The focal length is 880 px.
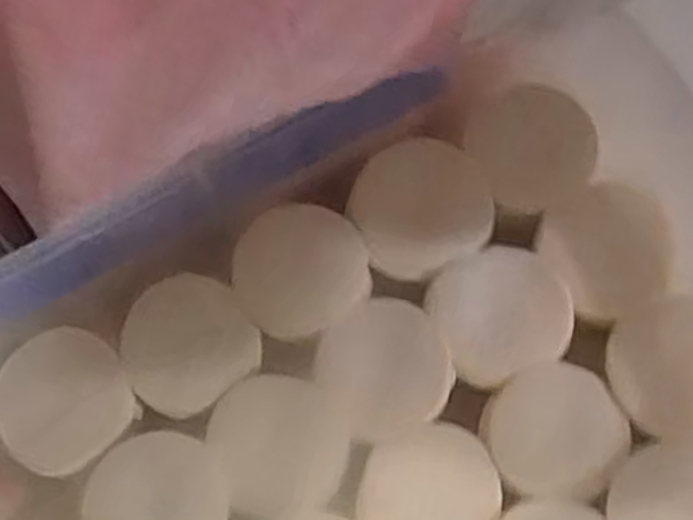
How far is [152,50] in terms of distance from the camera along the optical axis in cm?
26.7

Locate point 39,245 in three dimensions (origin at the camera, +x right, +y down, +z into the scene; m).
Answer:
(-0.131, -0.006, 0.383)

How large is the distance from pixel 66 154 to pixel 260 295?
159mm

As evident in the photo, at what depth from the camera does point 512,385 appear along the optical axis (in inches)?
17.01

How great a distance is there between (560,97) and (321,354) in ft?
0.59

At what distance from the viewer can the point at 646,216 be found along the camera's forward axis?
433 mm

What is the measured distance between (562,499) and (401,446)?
0.08 m

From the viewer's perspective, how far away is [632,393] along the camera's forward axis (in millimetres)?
420

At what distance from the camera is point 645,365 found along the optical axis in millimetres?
421

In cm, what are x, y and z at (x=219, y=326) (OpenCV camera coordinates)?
(-6.4, 3.3, 44.6)

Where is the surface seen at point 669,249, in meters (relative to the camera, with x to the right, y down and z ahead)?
(0.158, -0.005, 0.427)

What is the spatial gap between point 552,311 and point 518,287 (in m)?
0.02

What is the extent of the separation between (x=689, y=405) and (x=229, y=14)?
0.934 feet

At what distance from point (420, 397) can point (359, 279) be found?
66 millimetres

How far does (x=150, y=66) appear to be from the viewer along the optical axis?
27.2 centimetres

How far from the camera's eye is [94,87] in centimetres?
27.5

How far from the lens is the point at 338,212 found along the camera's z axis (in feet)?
1.48

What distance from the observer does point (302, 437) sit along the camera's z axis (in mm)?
433
